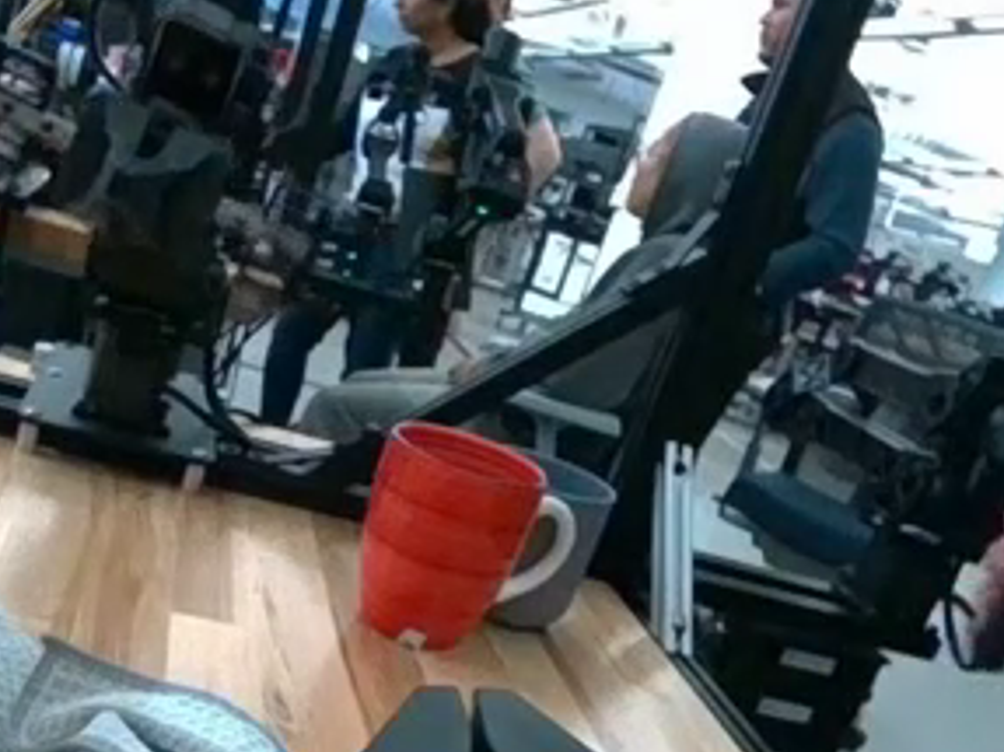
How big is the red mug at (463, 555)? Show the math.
Physical size ≈ 11.5 cm
Opposite edges: (441, 647), (492, 443)
Size in pixels = √((492 - 441)² + (647 - 443)²) = 210 px
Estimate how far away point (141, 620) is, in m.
0.536
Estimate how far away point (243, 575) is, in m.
0.622
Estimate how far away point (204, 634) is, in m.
0.541
